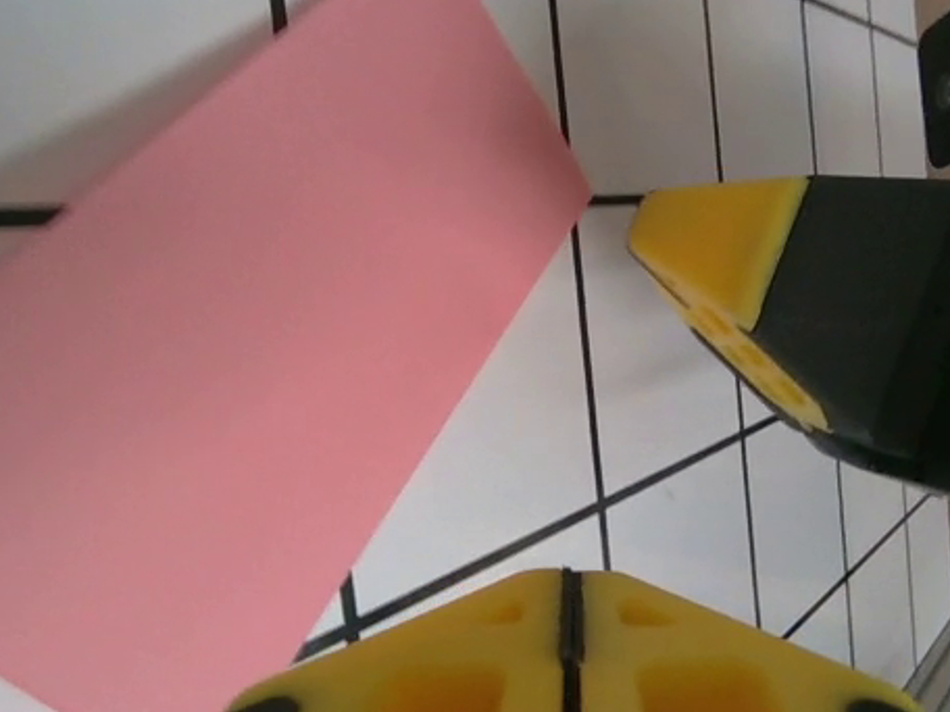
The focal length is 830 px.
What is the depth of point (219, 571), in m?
0.17
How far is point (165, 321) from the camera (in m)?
0.17
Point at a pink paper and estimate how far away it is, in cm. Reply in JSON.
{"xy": [163, 427], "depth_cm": 16.4}
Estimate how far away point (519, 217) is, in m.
0.25
